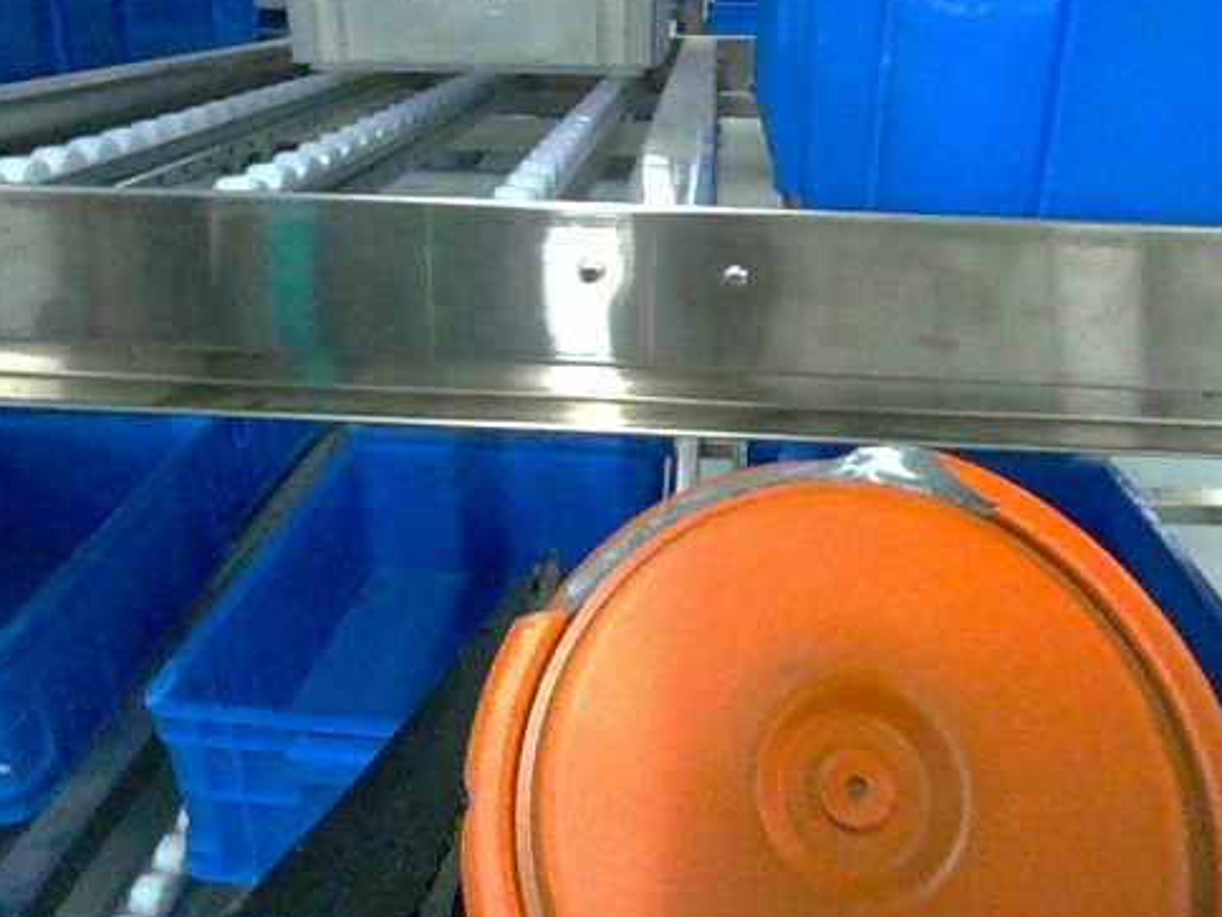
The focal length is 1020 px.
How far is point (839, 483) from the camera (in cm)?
6.7
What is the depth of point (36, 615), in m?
0.784
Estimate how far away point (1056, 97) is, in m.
0.371
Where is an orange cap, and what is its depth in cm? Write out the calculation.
Pixel: (829, 711)
Opposite edges: (486, 701), (1215, 701)
Span in pixels = 1215 − 486 = 729 px
True span ≈ 5.0 cm
Distance = focal length × true span ÷ span in pixels = 1020 × 5.0 ÷ 729 = 7.0 cm
